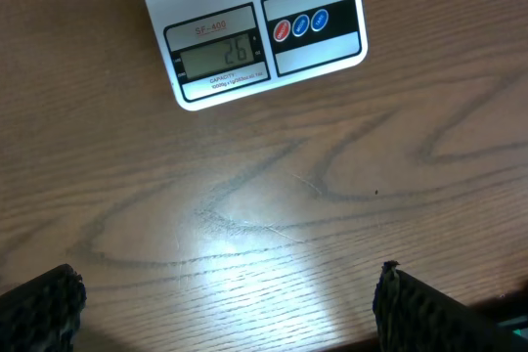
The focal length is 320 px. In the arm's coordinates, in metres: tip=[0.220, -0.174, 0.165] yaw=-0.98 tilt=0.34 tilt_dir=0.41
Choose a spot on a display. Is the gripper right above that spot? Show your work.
Display: at (226, 54)
Going straight down, the gripper lands at: (218, 190)
Error right in the picture ~ 0.005 m
Error up in the picture ~ 0.106 m
Picture right, in the arm's axes = (cos(yaw), sin(yaw)) = (cos(-0.98), sin(-0.98)) = (0.557, -0.830)
Picture up, in the arm's axes = (-sin(yaw), cos(yaw)) = (0.830, 0.557)
Move = error right * picture right + error up * picture up = 0.005 * (0.557, -0.830) + 0.106 * (0.830, 0.557) = (0.091, 0.055) m
Goal = tip + move = (0.220, -0.174) + (0.091, 0.055) = (0.311, -0.119) m
Distance to move = sqrt(0.091**2 + 0.055**2) = 0.106 m
Lined up (within 0.02 m)? 0.106 >= 0.02, so no
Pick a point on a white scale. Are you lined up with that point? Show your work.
White scale: at (243, 47)
Going straight down, the gripper lands at: (218, 190)
Error right in the picture ~ 0.018 m
Error up in the picture ~ 0.112 m
Picture right, in the arm's axes = (cos(yaw), sin(yaw)) = (cos(-0.98), sin(-0.98)) = (0.557, -0.830)
Picture up, in the arm's axes = (-sin(yaw), cos(yaw)) = (0.830, 0.557)
Move = error right * picture right + error up * picture up = 0.018 * (0.557, -0.830) + 0.112 * (0.830, 0.557) = (0.103, 0.047) m
Goal = tip + move = (0.220, -0.174) + (0.103, 0.047) = (0.323, -0.127) m
Distance to move = sqrt(0.103**2 + 0.047**2) = 0.113 m
Lined up (within 0.02 m)? 0.113 >= 0.02, so no
